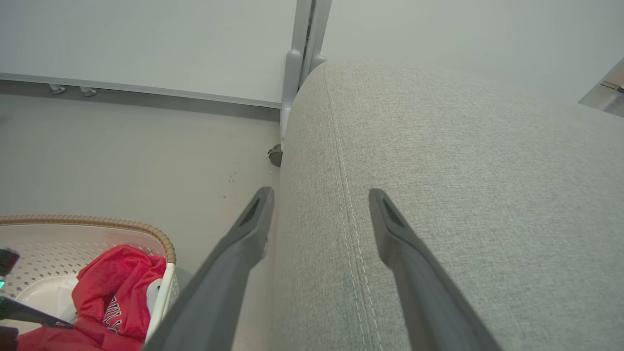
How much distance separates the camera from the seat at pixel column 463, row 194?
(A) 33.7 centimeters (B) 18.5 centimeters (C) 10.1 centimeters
B
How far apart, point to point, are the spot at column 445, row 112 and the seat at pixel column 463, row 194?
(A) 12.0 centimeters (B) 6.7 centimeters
A
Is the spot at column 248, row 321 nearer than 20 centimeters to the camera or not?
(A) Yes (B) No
B
